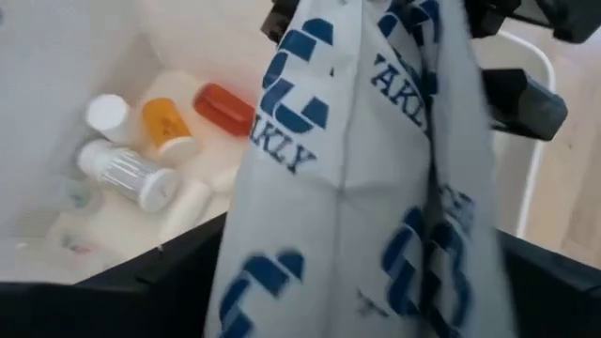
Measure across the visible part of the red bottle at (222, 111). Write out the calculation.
Physical span ≈ 4.3 cm
Edges: (215, 124), (234, 95)
Apparent span = √((234 − 215)² + (124 − 95)²) = 35 px
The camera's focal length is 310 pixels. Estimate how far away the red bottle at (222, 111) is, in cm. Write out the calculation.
Depth = focal length × physical span / apparent span = 310 × 4.3 / 35 = 38.1 cm
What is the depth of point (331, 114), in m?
0.065
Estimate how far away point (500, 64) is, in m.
0.209
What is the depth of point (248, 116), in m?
0.366
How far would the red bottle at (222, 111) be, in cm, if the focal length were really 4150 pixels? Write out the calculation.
Depth = focal length × physical span / apparent span = 4150 × 4.3 / 35 = 509.9 cm
